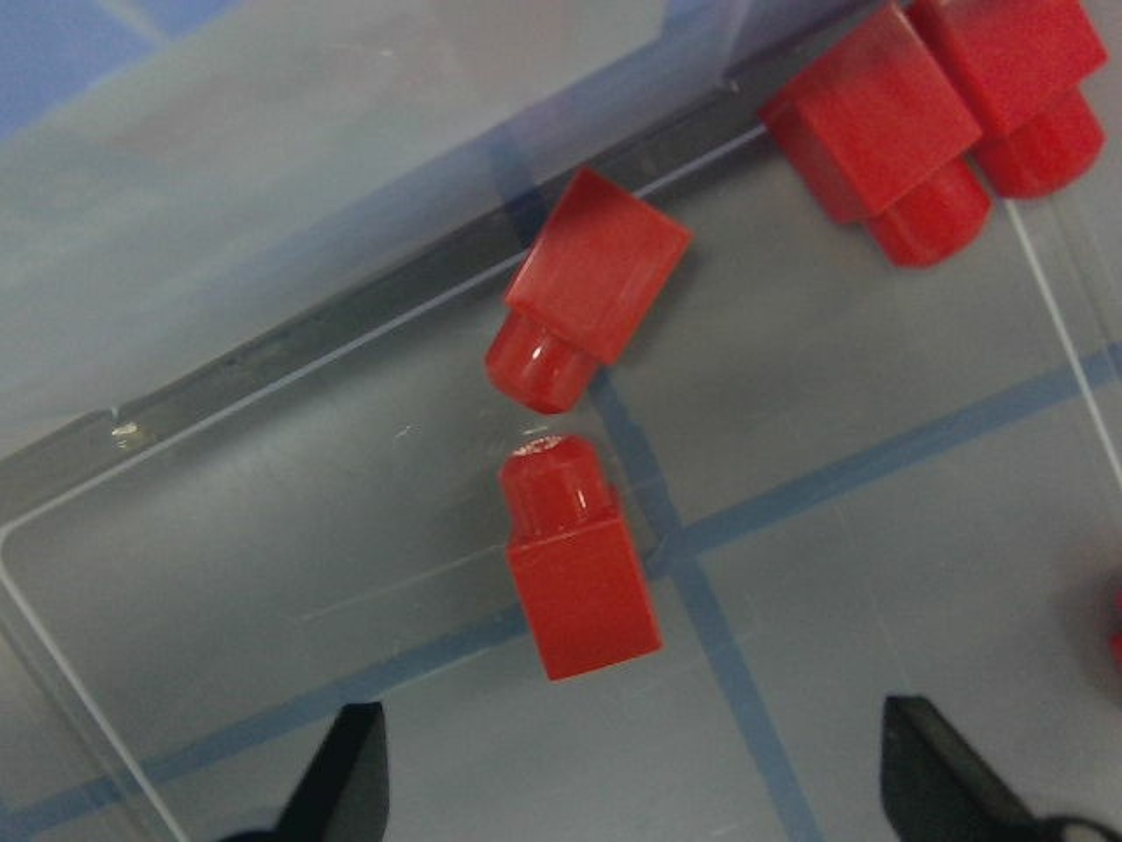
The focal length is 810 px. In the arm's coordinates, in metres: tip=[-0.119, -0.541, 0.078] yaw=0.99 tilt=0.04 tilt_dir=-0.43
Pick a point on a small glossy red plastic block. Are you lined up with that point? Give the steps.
Small glossy red plastic block: pixel (579, 572)
Spot straight below the gripper: (615, 628)
Error right in the image: about -0.008 m
Error up in the image: about 0.015 m
Image right, in the arm's axes = (cos(yaw), sin(yaw)) = (cos(0.99), sin(0.99)) = (0.549, 0.836)
Image up, in the arm's axes = (-sin(yaw), cos(yaw)) = (-0.836, 0.549)
Move = error right * image right + error up * image up = -0.008 * (0.549, 0.836) + 0.015 * (-0.836, 0.549) = (-0.017, 0.002) m
Target = tip + move = (-0.119, -0.541) + (-0.017, 0.002) = (-0.136, -0.539) m
Distance to move = sqrt((-0.017)^2 + 0.002^2) = 0.017 m
Lined up (within 0.02 m)? 0.017 < 0.02, so yes
